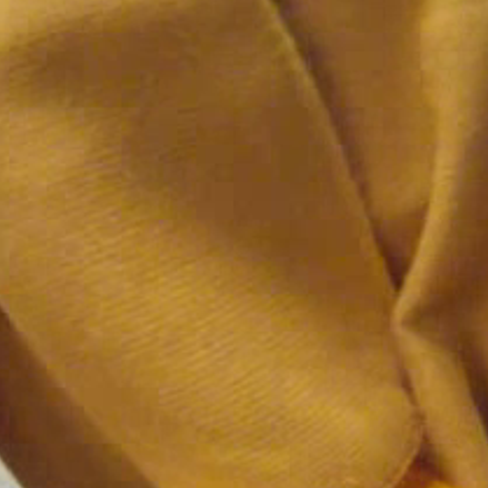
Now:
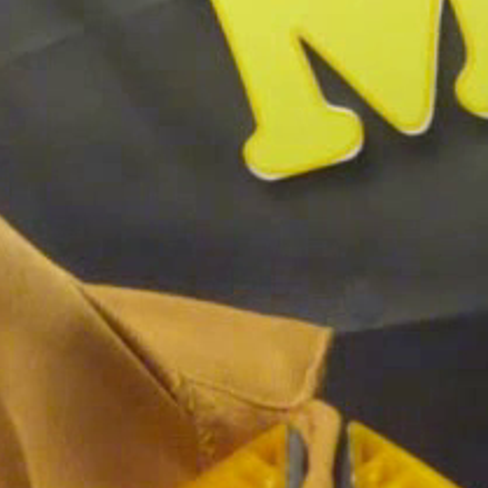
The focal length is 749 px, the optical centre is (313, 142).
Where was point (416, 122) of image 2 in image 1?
out of view
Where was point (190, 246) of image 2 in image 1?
hidden
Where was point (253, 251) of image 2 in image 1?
hidden
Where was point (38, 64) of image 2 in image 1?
hidden
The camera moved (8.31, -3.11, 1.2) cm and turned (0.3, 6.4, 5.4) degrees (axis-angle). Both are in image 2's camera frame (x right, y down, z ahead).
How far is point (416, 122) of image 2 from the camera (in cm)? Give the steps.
Same point in image 1: out of view, so can't triangulate
Depth ≈ 60.0 cm
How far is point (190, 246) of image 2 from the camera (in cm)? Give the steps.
Same point in image 1: hidden, so can't triangulate
Depth ≈ 68.0 cm
